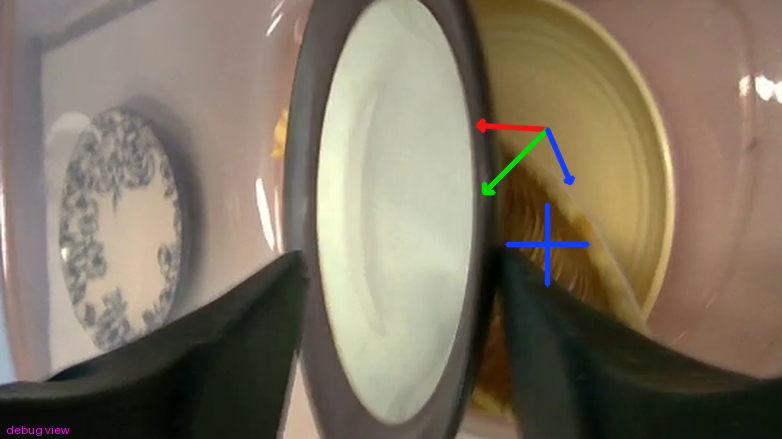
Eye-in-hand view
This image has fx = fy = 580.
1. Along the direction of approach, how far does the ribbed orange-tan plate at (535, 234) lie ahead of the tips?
Approximately 0.028 meters.
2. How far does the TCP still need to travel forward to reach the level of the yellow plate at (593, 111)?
Approximately 0.102 meters.
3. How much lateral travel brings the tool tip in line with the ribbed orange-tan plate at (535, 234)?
Right: 0.043 meters.
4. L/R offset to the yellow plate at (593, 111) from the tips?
Right: 0.080 meters.
